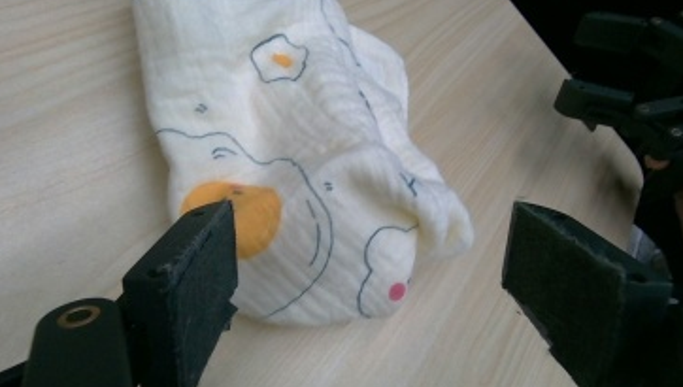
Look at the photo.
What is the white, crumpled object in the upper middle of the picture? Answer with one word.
Cloth
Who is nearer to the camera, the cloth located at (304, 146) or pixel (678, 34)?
the cloth located at (304, 146)
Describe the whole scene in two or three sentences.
A crumpled white cloth printed with fried-egg designs and blue outlines lies on a light wood-grain surface. The two dark jaws of a gripper reach in from the lower left and lower right. More black mechanical parts are visible at the upper right, against a dark background.
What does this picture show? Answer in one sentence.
It shows an open black gripper over a pale wooden surface where a soft white fabric with a cartoon egg pattern is lying.
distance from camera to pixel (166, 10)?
about 150 millimetres
